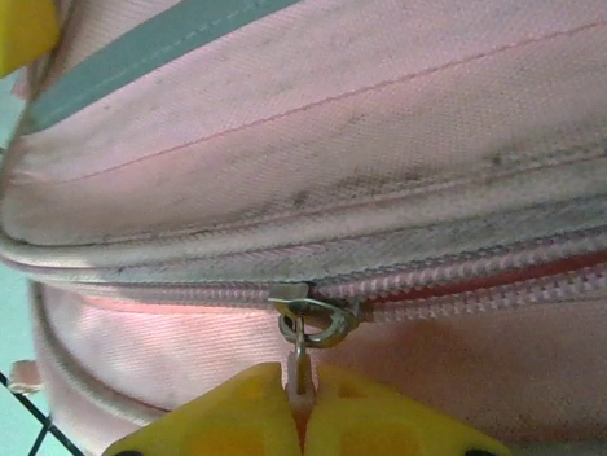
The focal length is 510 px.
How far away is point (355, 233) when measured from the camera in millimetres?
93

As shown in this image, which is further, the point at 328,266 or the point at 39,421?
the point at 39,421

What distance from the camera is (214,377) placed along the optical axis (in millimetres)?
115

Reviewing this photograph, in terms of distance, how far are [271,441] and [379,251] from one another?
0.038 meters

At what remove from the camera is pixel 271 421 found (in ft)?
0.235

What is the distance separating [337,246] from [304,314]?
14 mm

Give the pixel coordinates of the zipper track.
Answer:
(522, 283)

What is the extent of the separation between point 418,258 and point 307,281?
0.020m

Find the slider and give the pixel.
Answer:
[315,318]

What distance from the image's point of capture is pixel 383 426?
72 millimetres

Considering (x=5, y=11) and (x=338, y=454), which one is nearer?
(x=338, y=454)

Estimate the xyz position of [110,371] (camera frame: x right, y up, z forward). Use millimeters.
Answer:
(-48, -35, 127)

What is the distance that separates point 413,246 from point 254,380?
35mm

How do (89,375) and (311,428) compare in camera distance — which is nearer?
(311,428)

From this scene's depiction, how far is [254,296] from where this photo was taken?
0.322ft

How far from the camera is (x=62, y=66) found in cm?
14.9

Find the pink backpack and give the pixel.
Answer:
(392, 87)

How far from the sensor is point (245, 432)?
7.1 centimetres

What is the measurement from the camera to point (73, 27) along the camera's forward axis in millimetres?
152

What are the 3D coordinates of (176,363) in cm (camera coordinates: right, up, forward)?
(-3.0, -3.1, 11.9)
